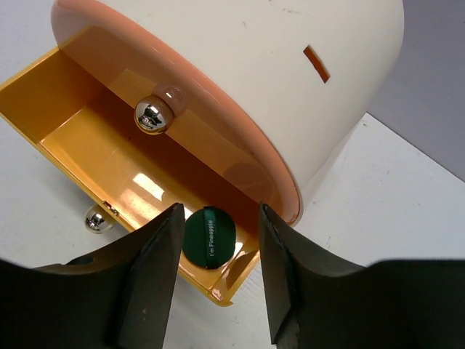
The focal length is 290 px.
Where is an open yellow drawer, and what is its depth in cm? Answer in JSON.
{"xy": [80, 138], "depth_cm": 26.5}
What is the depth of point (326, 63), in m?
0.156
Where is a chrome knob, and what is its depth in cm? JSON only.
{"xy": [148, 116], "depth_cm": 16.4}
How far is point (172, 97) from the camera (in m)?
0.155
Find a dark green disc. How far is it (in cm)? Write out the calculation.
Pixel: (209, 236)
Edges: (206, 268), (213, 207)
Apparent size = sqrt((213 - 206)^2 + (268 - 207)^2) = 61 px
True size ≈ 5.4 cm
Distance from the camera = focal length * true size / apparent size = 290 * 5.4 / 61 = 25.7 cm
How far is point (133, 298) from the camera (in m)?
0.074
